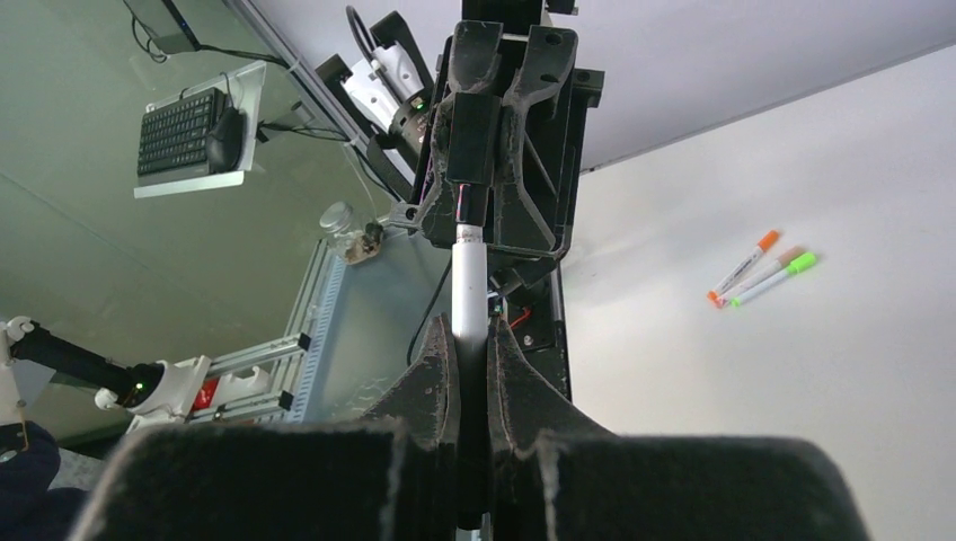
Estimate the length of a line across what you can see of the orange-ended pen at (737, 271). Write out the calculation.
Real size ≈ 12.7 cm
Opposite edges: (710, 300), (777, 231)
Size in the image = √((777 − 710)² + (300 − 231)²) = 96 px
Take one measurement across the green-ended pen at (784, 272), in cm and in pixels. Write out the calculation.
Real size ≈ 10.8 cm
Opposite edges: (731, 301), (815, 256)
Size in the image = √((815 − 731)² + (301 − 256)²) = 95 px
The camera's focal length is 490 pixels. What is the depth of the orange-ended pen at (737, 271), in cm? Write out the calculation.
Depth = focal length × real size / size in the image = 490 × 12.7 / 96 = 64.8 cm
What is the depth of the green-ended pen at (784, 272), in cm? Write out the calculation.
Depth = focal length × real size / size in the image = 490 × 10.8 / 95 = 55.7 cm
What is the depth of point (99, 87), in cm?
105.2
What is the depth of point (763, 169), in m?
0.69
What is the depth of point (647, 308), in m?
0.64
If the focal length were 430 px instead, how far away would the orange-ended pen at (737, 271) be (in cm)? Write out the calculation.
Depth = focal length × real size / size in the image = 430 × 12.7 / 96 = 56.9 cm
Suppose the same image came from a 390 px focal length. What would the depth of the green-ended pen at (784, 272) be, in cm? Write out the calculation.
Depth = focal length × real size / size in the image = 390 × 10.8 / 95 = 44.3 cm
